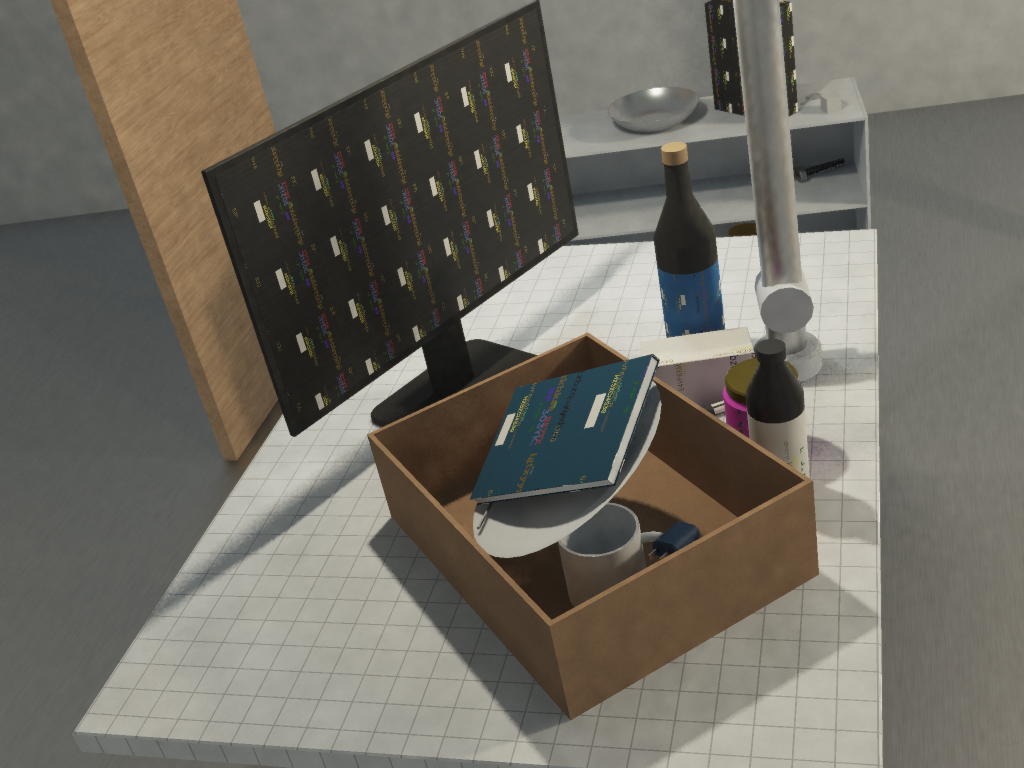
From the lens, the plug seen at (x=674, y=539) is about one hundred twenty centimetres away.
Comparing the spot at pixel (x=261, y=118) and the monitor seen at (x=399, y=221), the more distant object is the spot at pixel (x=261, y=118).
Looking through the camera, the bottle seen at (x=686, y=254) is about one hundred forty-nine centimetres away.
